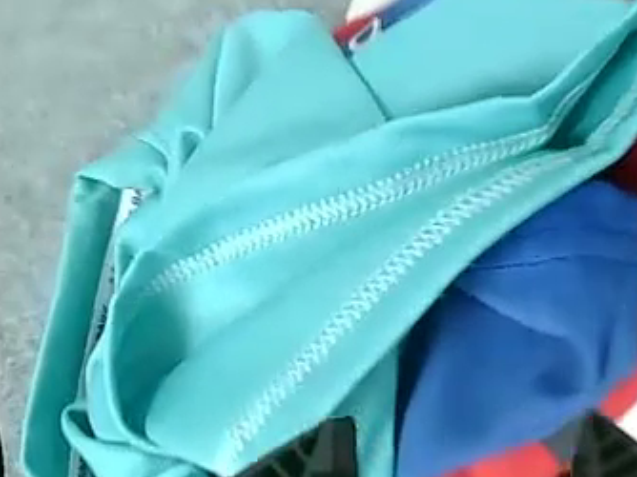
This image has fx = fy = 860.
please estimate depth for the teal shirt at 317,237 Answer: It's about 20.5cm away.
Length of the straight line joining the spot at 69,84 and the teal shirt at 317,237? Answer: I'd say 28.6cm.
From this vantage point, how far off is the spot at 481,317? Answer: Looks like 20.4cm.
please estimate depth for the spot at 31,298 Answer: 44.9cm or so.
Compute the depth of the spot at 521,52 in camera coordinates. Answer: Around 20.4cm.
